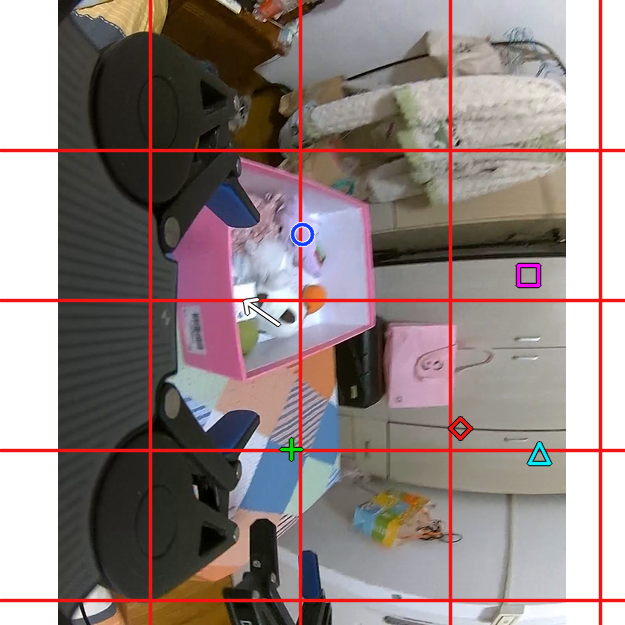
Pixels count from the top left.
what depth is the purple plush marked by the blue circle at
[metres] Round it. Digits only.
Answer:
0.34
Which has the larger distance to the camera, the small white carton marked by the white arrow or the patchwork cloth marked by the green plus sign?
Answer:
patchwork cloth
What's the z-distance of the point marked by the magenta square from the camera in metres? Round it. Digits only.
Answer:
0.87
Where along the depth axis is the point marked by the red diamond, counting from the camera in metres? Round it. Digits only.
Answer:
1.06
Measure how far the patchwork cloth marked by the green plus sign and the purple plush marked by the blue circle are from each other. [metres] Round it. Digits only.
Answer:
0.35
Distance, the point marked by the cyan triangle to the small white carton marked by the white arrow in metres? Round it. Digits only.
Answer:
1.27
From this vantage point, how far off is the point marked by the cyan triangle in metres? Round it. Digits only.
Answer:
0.86
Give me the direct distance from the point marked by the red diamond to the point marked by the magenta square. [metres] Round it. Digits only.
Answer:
0.67
